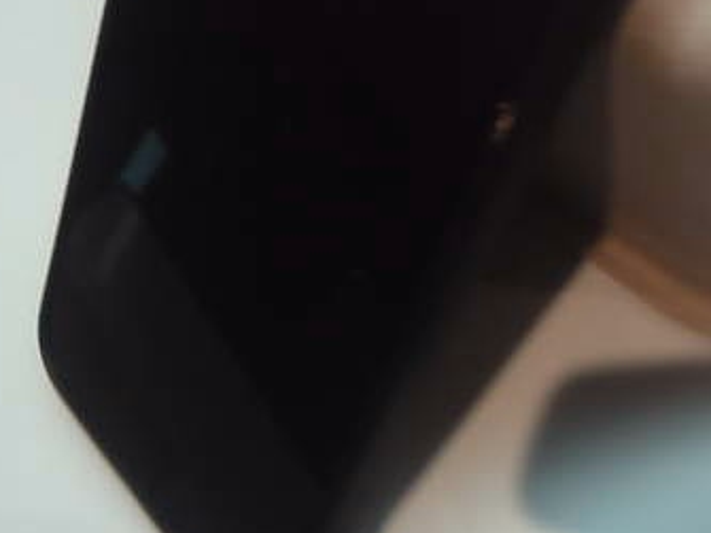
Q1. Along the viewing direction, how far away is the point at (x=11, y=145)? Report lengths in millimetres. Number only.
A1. 229

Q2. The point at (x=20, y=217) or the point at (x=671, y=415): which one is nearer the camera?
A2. point at (x=671, y=415)

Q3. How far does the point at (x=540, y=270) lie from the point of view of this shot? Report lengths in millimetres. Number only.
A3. 158

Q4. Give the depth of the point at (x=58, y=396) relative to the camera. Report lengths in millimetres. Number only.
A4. 200

